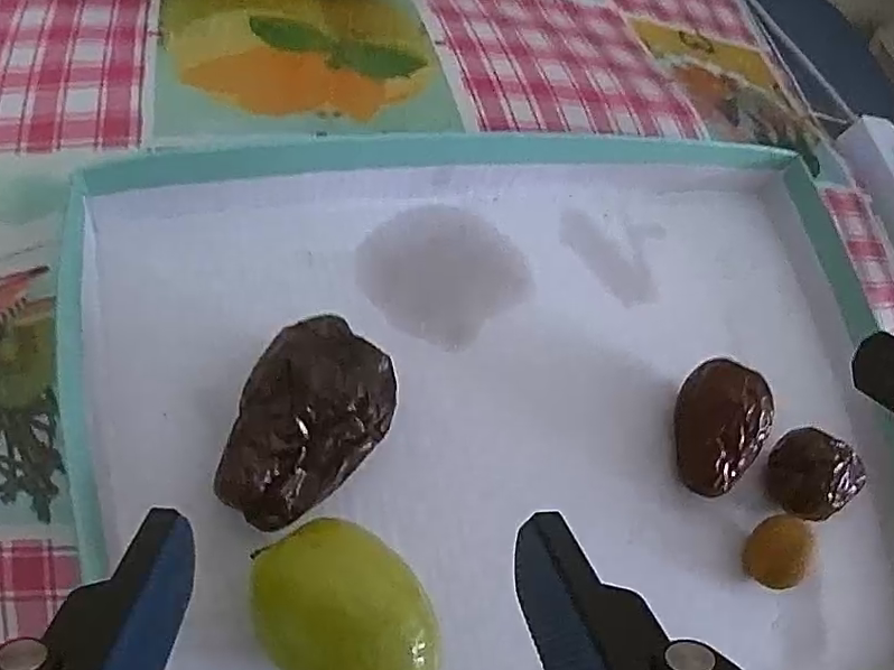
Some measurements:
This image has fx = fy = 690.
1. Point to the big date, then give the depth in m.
(309, 421), 0.165m
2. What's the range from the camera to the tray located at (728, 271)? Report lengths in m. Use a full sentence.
The camera is separated from the tray located at (728, 271) by 0.255m.
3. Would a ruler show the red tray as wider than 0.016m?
There isn't a red tray in this view.
